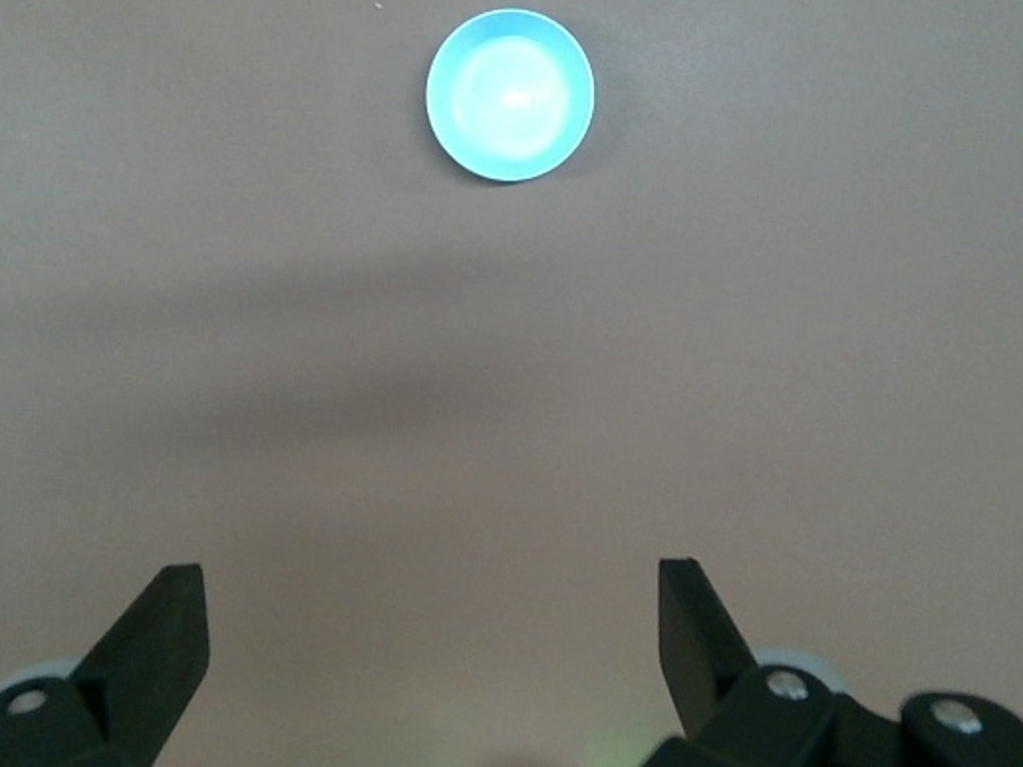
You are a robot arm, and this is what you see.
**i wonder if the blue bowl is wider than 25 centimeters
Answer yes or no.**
no

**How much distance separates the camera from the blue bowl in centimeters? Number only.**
58.6

